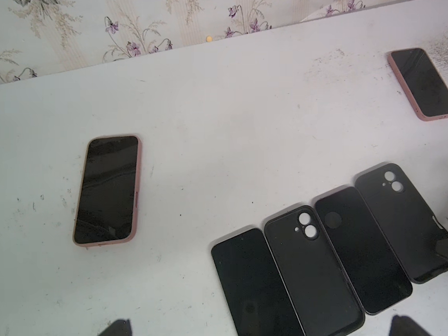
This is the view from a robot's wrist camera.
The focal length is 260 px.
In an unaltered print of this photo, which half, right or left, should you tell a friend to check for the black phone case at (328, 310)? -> right
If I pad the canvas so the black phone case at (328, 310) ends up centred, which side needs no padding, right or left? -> left
